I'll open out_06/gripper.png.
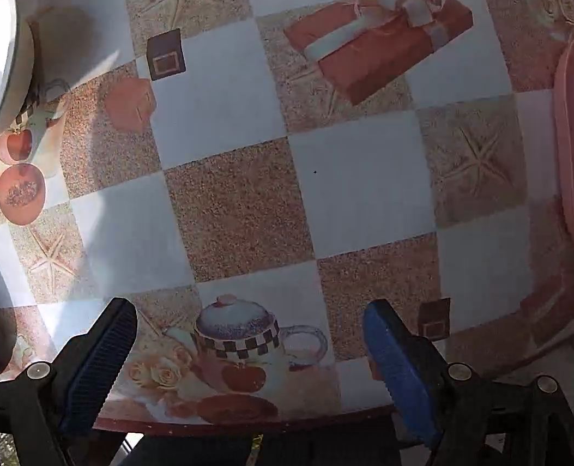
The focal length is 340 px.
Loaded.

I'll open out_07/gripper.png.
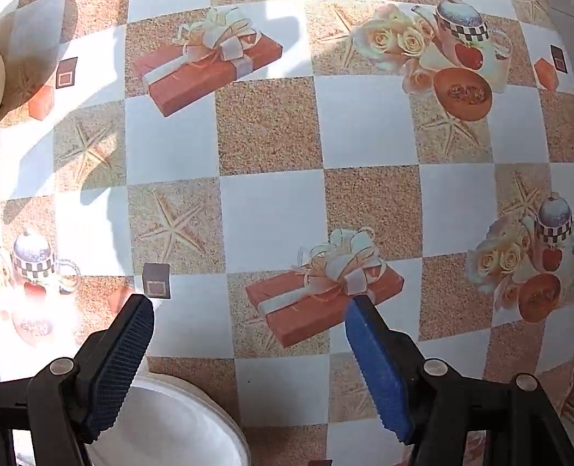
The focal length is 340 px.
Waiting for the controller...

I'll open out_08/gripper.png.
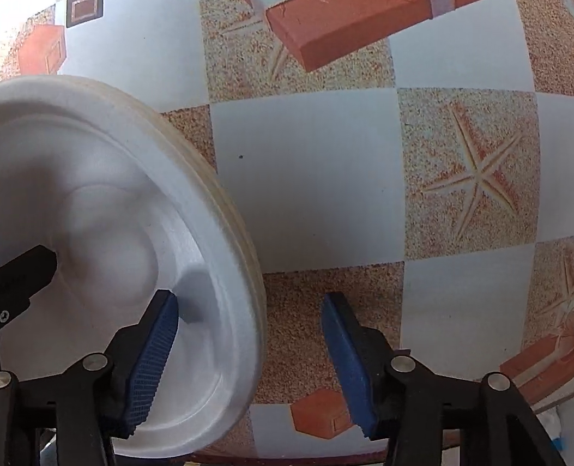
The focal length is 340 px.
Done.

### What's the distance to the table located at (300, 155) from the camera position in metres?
Around 0.107 meters.

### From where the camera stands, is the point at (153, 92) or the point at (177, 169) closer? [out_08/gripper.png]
It looks like the point at (177, 169) is nearer.

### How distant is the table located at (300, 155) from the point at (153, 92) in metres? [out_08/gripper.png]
Close to 0.055 meters.

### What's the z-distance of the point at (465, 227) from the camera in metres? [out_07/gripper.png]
Approximately 0.217 meters.

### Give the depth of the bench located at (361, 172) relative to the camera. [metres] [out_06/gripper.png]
0.173 meters, roughly.

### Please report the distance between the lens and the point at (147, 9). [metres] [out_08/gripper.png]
About 0.092 meters from the camera.

